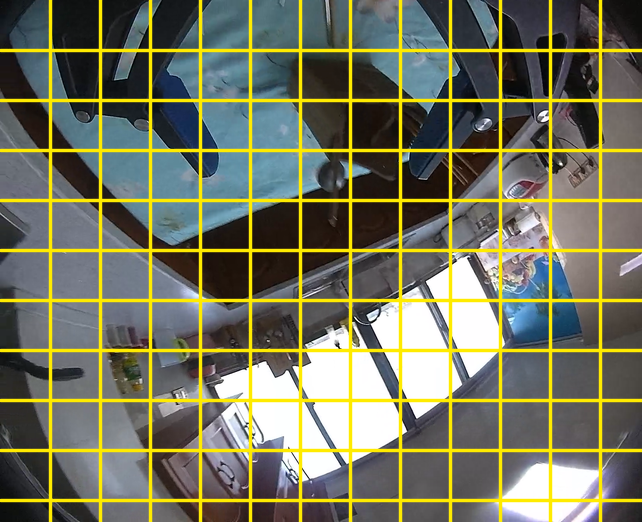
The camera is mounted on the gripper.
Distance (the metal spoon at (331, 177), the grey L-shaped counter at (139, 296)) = 60.1 centimeters
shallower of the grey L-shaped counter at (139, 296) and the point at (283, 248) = the grey L-shaped counter at (139, 296)
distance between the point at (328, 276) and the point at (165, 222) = 107.5 centimeters
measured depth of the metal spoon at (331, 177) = 27.0 centimeters
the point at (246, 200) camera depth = 50.5 centimeters
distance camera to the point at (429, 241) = 196.8 centimeters
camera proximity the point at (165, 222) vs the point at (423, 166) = the point at (423, 166)
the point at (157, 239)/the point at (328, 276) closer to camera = the point at (157, 239)
